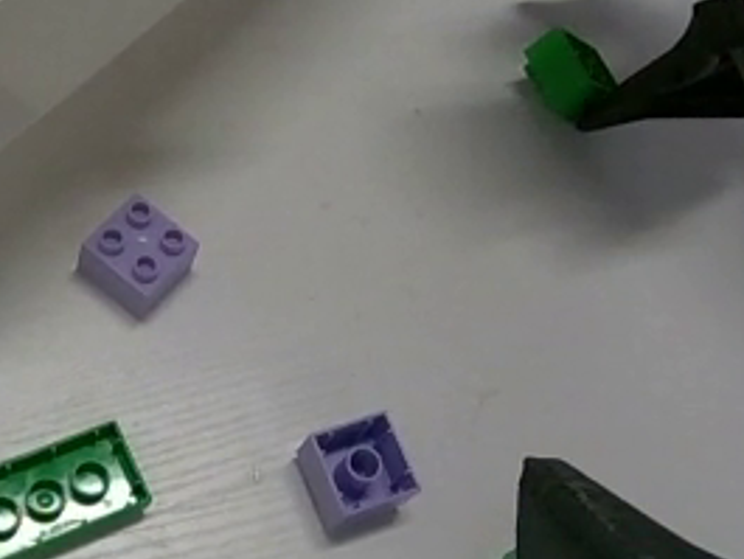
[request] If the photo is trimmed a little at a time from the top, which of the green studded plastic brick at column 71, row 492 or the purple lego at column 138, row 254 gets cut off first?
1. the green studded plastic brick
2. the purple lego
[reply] 2
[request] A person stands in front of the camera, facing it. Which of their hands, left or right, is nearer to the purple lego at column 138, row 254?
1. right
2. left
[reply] 1
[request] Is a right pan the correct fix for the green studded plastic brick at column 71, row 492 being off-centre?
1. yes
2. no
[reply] 2
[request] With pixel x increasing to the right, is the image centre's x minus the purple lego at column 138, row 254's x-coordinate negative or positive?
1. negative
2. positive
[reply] 2
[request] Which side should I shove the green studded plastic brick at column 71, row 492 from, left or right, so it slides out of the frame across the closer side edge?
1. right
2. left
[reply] 1
